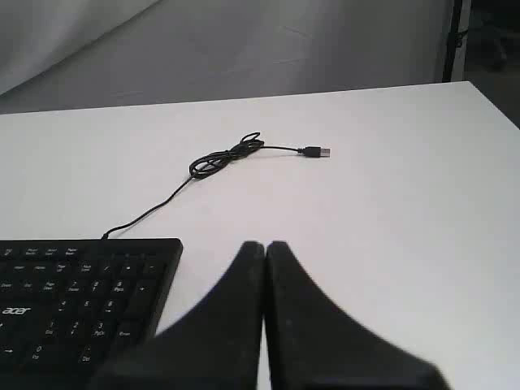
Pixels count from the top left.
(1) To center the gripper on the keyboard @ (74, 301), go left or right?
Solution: left
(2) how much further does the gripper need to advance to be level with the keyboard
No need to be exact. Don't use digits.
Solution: six inches
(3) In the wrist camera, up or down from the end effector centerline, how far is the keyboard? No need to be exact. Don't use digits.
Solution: down: five inches
